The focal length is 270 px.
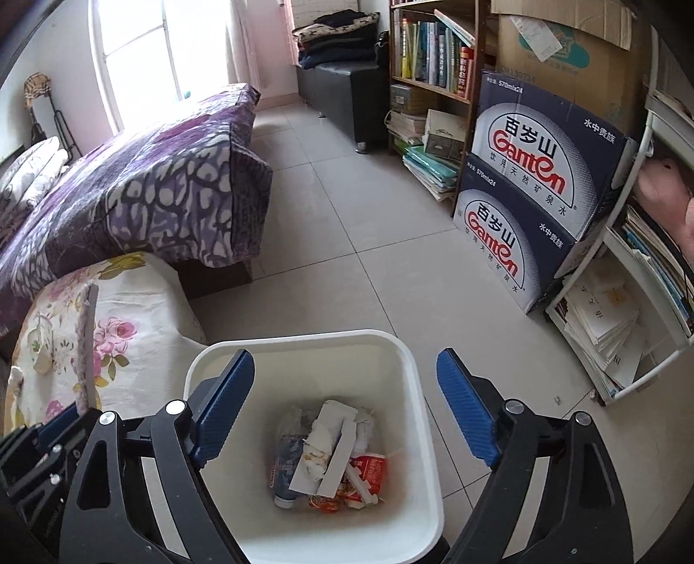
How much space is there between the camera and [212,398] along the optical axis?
74 mm

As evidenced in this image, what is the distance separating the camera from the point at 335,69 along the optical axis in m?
0.895

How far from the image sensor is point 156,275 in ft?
1.230

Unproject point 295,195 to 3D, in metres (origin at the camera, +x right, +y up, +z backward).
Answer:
(-0.182, 0.309, -0.894)

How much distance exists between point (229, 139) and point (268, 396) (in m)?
0.471

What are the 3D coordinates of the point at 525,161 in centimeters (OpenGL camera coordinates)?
(37.0, 25.3, -42.1)

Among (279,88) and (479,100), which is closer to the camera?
(479,100)

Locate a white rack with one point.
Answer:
(629,304)

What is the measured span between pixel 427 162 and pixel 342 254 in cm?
38.6

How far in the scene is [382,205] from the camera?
32.43 inches

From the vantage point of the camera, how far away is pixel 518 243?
0.510 m

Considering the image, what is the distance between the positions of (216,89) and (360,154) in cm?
102.4

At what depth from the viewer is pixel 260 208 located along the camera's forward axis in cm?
51.4

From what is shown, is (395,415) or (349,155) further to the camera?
(349,155)

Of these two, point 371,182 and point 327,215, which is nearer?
point 327,215

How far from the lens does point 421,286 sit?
614 millimetres

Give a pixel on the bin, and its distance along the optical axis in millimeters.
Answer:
[306,341], 248 millimeters

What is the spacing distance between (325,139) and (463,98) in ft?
2.853

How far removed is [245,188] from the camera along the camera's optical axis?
46.5 cm

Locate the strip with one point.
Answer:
(87, 347)

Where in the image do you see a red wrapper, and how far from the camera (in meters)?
(373, 469), 0.340 meters

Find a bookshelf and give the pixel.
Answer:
(434,57)
